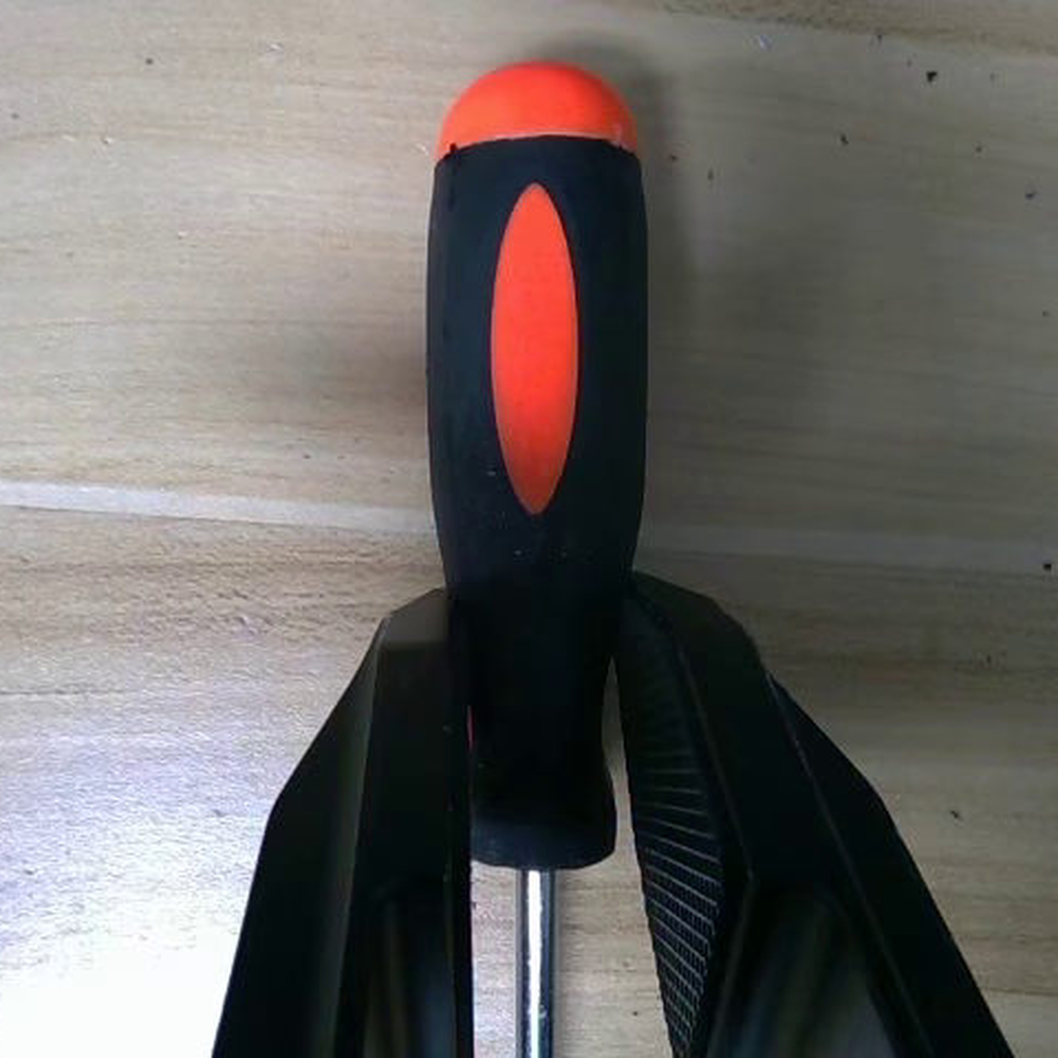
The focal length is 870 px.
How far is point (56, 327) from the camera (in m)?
0.114
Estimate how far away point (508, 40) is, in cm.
11.0
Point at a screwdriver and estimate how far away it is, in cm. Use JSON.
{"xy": [538, 441], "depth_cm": 8.8}
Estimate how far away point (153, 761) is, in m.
0.117
